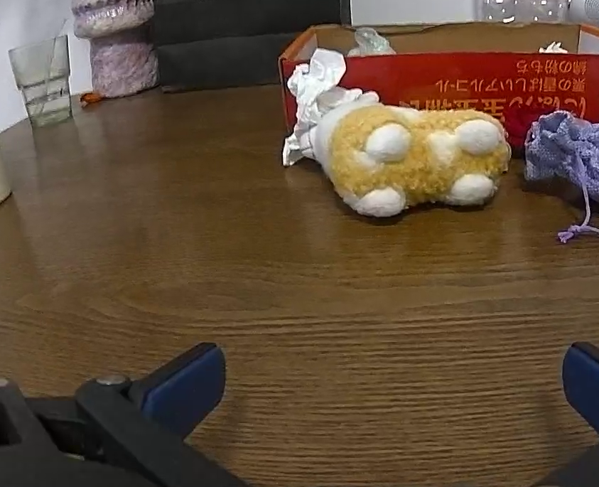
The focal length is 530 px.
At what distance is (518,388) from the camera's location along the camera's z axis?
0.564ft

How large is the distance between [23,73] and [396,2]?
0.525 metres

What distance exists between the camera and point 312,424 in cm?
17.4

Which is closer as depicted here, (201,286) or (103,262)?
(201,286)

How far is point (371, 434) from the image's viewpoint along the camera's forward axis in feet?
0.547

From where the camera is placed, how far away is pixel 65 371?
0.692ft

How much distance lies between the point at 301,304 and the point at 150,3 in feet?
1.982

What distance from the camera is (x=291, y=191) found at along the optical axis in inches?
13.65

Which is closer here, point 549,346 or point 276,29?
point 549,346

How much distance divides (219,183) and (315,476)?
0.255 meters

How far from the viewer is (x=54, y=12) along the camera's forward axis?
0.783 m

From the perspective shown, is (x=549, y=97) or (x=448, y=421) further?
(x=549, y=97)

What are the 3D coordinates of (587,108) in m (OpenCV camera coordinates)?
(0.229, -0.109, 0.370)

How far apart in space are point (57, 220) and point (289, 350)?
0.748 feet

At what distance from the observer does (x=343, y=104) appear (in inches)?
14.18

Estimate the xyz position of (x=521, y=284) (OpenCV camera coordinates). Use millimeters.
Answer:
(100, 20, 226)

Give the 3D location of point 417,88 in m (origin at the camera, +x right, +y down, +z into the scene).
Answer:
(0.087, -0.117, 0.381)

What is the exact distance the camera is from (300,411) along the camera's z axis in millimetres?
180

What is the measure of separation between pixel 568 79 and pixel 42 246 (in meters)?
0.401

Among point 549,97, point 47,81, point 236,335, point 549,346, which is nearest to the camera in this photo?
point 549,346

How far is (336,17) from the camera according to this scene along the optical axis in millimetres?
606

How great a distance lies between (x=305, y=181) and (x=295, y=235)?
0.075 meters

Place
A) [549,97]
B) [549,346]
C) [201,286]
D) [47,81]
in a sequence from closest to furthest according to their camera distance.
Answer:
[549,346], [201,286], [549,97], [47,81]
